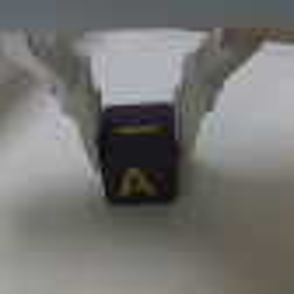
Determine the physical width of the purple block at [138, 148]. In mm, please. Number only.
36
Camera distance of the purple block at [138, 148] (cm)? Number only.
17
